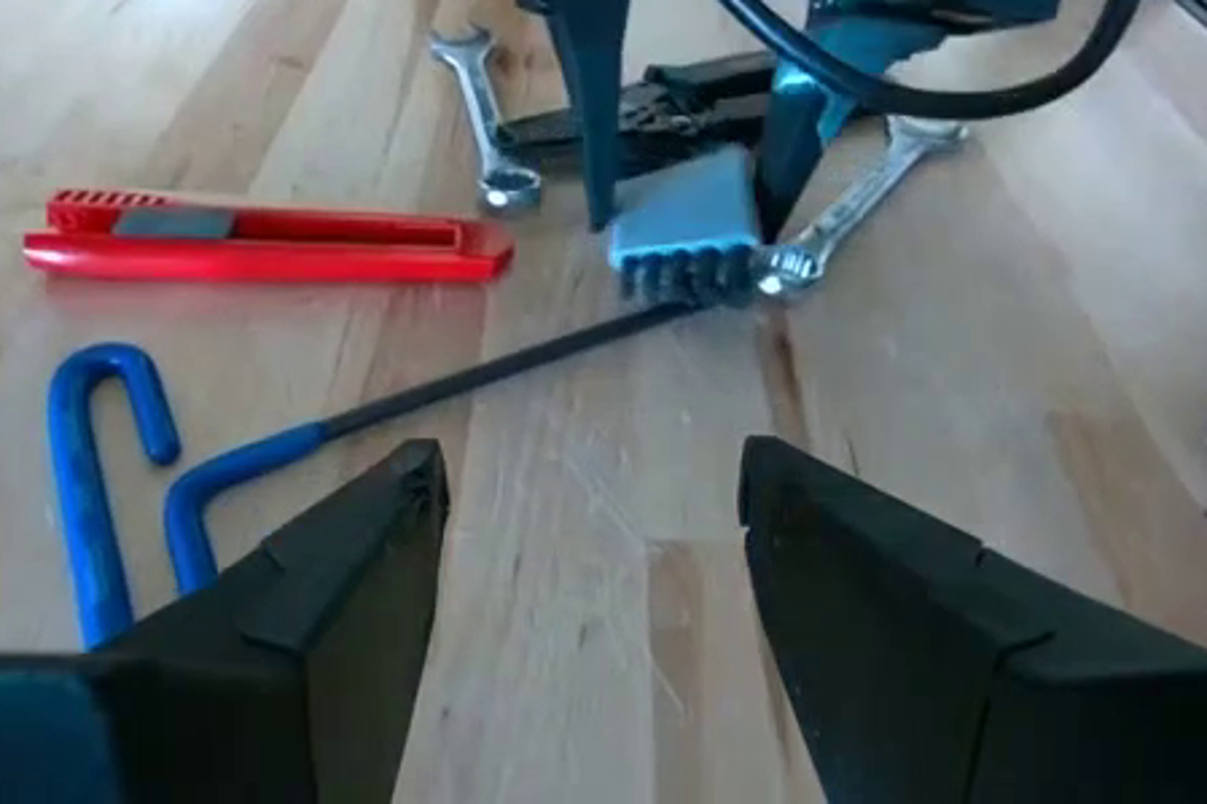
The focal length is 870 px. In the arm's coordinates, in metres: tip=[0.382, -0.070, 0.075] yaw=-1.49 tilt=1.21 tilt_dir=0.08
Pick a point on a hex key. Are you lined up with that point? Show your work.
Hex key: at (81, 482)
Going straight down, the gripper lands at: (575, 768)
Gap right in the picture ~ -0.115 m
Gap up in the picture ~ 0.063 m
Picture right, in the arm's axes = (cos(yaw), sin(yaw)) = (cos(-1.49), sin(-1.49)) = (0.081, -0.997)
Picture up, in the arm's axes = (-sin(yaw), cos(yaw)) = (0.997, 0.081)
Move = gap right * picture right + gap up * picture up = -0.115 * (0.081, -0.997) + 0.063 * (0.997, 0.081) = (0.053, 0.120) m
Target = tip + move = (0.382, -0.070) + (0.053, 0.120) = (0.435, 0.050) m
Length of the move = sqrt(0.053**2 + 0.120**2) = 0.131 m
Lined up (within 0.02 m)? 0.131 >= 0.02, so no
